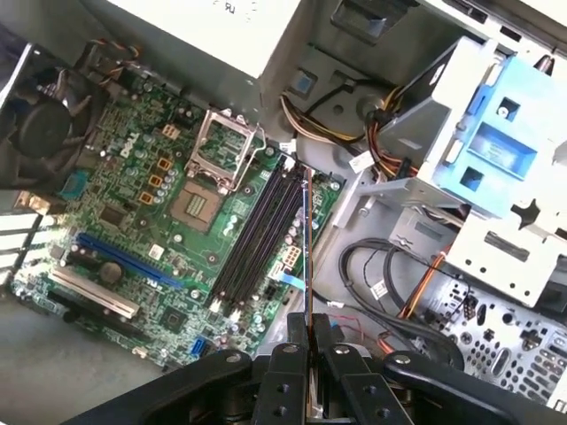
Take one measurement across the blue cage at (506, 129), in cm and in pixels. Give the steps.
Real size ≈ 8.3 cm
Edges: (465, 201), (539, 72)
Apparent size = √((539 − 465)² + (201 − 72)²) = 149 px
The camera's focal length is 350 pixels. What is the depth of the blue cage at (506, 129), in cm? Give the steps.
Distance from the camera = focal length × real size / apparent size = 350 × 8.3 / 149 = 19.5 cm
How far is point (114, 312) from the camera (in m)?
0.335
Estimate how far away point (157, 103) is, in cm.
33.3
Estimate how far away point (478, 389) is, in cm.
9.0
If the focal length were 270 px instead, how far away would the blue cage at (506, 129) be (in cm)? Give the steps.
Distance from the camera = focal length × real size / apparent size = 270 × 8.3 / 149 = 15.0 cm
